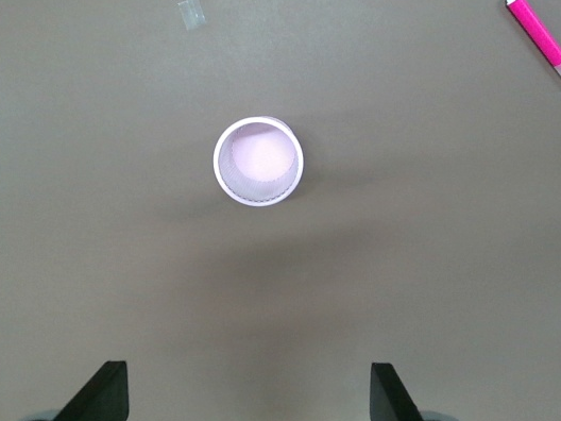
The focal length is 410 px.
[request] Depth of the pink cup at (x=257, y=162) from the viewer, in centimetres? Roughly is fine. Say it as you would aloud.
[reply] forty-nine centimetres
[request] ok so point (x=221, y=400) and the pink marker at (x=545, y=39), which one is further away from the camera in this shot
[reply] point (x=221, y=400)
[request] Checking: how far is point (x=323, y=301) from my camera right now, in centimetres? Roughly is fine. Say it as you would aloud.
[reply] fifty-five centimetres
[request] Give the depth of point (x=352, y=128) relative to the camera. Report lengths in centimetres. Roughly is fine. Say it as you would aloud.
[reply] forty-nine centimetres
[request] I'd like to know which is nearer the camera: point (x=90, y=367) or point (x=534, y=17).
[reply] point (x=534, y=17)
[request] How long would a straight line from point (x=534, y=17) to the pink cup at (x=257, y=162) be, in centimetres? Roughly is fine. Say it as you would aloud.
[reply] thirty-five centimetres
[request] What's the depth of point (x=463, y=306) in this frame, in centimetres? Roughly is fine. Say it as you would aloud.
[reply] fifty-five centimetres
